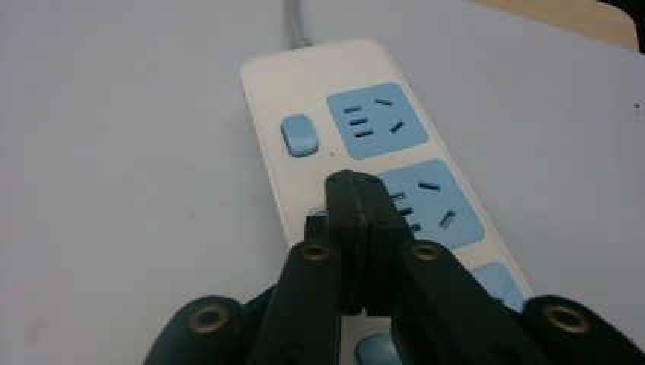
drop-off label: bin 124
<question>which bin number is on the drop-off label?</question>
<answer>the label says bin 124.</answer>
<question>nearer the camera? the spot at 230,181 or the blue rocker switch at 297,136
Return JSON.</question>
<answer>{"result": "blue rocker switch at 297,136"}</answer>
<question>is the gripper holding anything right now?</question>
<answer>no, its jaws look closed with nothing visible between them.</answer>
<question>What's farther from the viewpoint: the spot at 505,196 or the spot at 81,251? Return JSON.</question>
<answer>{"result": "spot at 505,196"}</answer>
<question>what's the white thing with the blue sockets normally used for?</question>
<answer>it's used to plug in several electrical devices from one outlet.</answer>
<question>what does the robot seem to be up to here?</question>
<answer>reaching toward a power strip</answer>
